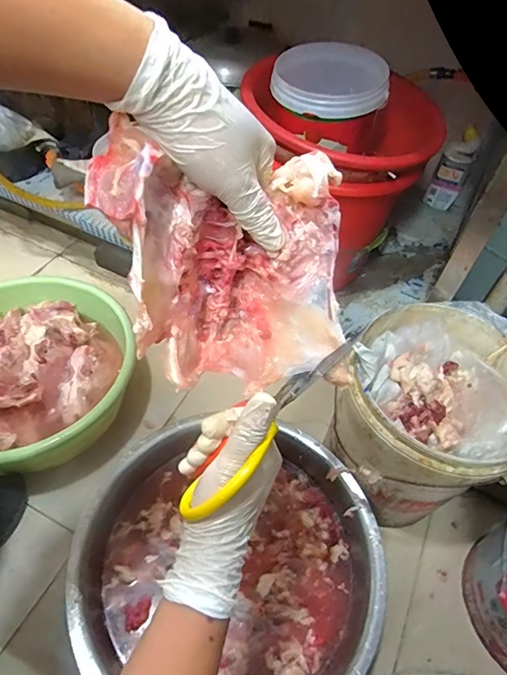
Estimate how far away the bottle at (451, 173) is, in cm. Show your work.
Endpoints: (473, 125), (433, 209)
Real size ≈ 26.9 cm
Apparent size = √((473 - 433)² + (209 - 125)²) = 93 px
Focal length ≈ 430 px
Depth = focal length × real size / apparent size = 430 × 26.9 / 93 = 124.4 cm
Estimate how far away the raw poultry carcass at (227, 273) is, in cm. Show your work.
Endpoints: (113, 115), (335, 348)
Real size ≈ 23.1 cm
Apparent size = √((335 - 113)² + (348 - 115)²) = 322 px
Depth = focal length × real size / apparent size = 430 × 23.1 / 322 = 30.8 cm
